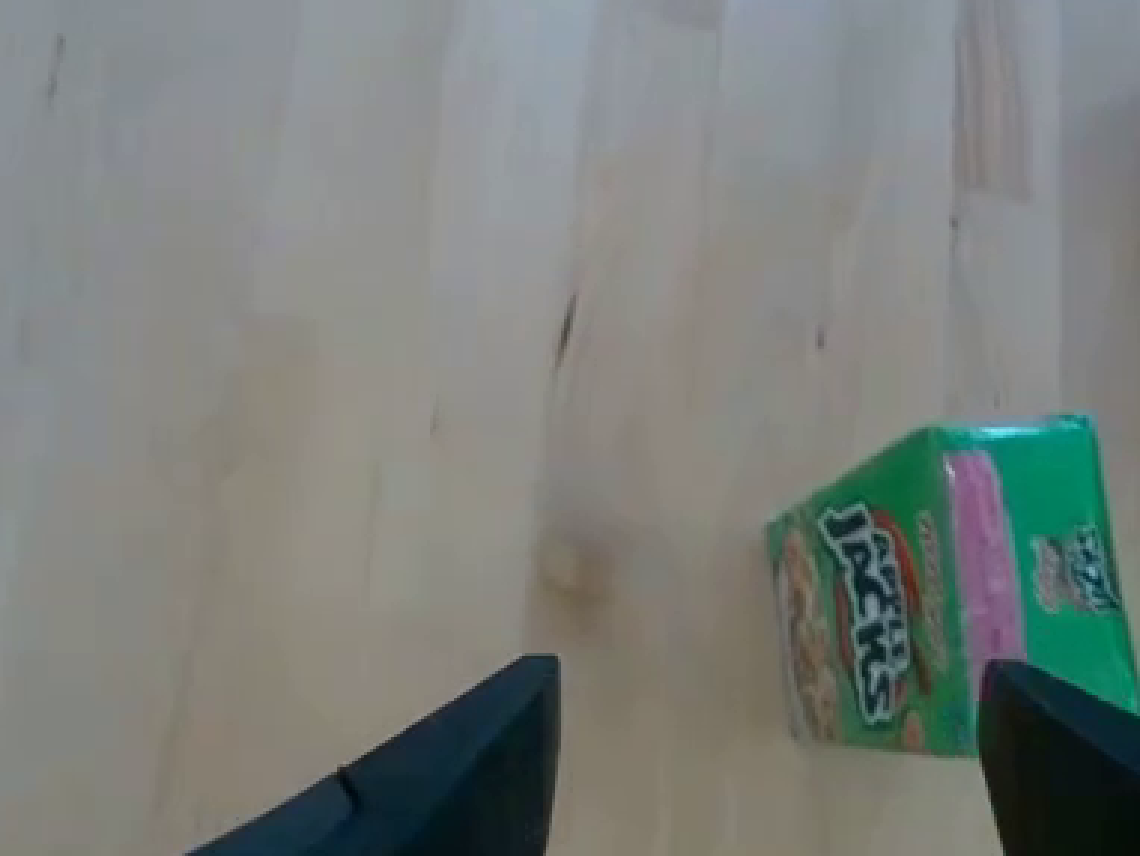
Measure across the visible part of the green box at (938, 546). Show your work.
Real span ≈ 7.0 cm
Endpoints: (919, 432), (974, 749)
Span in the image = √((974 − 919)² + (749 − 432)²) = 322 px
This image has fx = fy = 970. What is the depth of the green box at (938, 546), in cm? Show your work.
Depth = focal length × real span / span in the image = 970 × 7.0 / 322 = 21.1 cm
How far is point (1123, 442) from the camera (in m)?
0.364
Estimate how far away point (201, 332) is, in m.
0.291
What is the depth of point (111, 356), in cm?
28.3
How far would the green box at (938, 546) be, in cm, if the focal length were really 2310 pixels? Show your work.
Depth = focal length × real span / span in the image = 2310 × 7.0 / 322 = 50.2 cm
